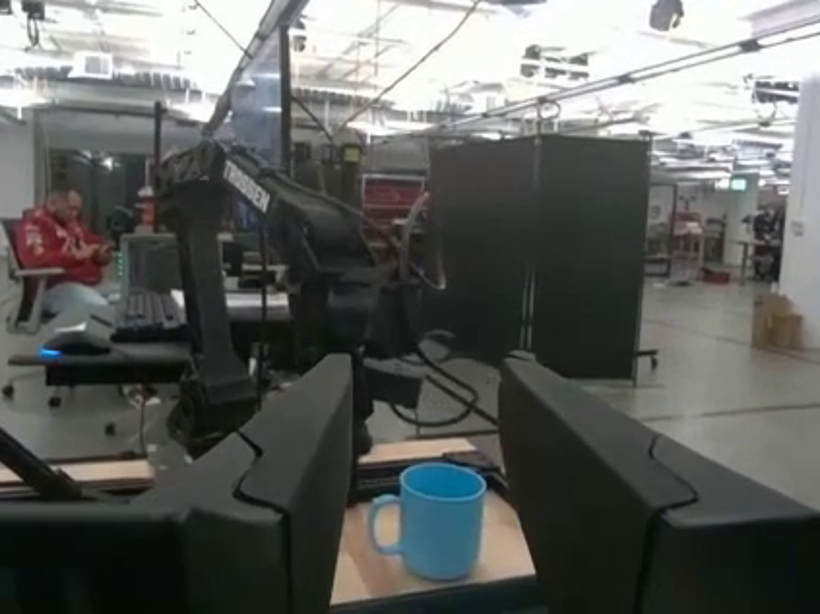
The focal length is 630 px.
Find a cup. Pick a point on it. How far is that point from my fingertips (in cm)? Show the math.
Where the fingertips would meet: pixel (426, 376), depth ≈ 10.9 cm
Cup: pixel (437, 500), depth ≈ 60.3 cm
Ahead = object depth - fingertip depth = 60.3 - 10.9 = 49.4 cm
Right of the fingertips ≈ 5.8 cm
Down from the fingertips ≈ 20.4 cm
Straight-line distance = sqrt(ahead^2 + right^2 + down^2) = sqrt(49.4^2 + 5.8^2 + 20.4^2) = 53.8 cm
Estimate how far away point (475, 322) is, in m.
4.593
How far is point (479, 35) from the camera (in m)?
5.084
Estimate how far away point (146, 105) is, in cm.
509.0
